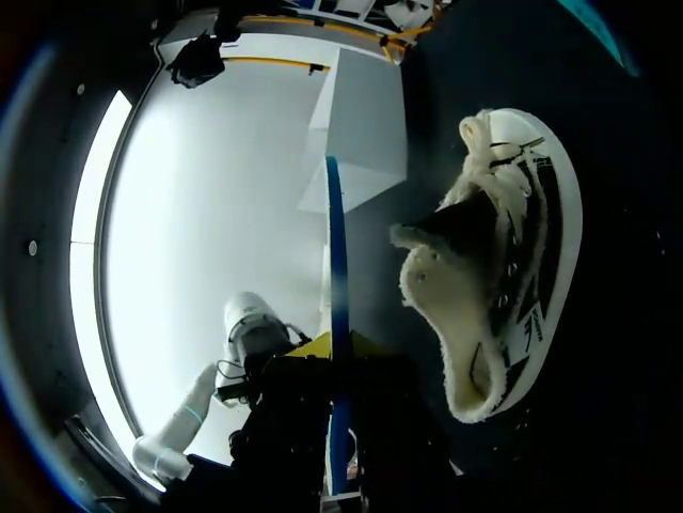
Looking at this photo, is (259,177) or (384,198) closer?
(384,198)

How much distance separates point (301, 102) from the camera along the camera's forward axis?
144.1 cm

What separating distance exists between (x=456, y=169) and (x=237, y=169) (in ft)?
4.916

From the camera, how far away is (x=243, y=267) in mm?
1410

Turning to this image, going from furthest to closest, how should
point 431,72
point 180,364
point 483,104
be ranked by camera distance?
point 180,364
point 431,72
point 483,104

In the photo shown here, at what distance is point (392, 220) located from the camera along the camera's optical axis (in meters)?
0.397

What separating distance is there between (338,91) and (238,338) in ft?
1.400

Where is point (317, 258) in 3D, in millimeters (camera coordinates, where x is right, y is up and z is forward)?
(-178, -29, 1549)

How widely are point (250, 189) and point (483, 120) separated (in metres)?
1.505

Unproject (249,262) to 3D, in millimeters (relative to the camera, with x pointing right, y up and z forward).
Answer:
(-627, -57, 1420)

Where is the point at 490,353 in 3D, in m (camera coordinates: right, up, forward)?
(0.077, -0.052, 0.092)

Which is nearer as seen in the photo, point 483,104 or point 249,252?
point 483,104

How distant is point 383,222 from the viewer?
428mm

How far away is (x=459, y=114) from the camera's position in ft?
0.737

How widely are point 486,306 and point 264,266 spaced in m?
1.486

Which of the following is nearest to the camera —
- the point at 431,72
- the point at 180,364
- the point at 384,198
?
the point at 431,72

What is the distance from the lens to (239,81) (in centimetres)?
129.4

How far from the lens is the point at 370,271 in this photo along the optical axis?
469mm

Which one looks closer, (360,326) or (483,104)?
(483,104)

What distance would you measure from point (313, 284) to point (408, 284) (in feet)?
4.650

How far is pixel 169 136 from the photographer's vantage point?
1.191 meters

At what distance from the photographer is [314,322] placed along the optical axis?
5.075ft

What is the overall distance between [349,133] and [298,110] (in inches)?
57.81
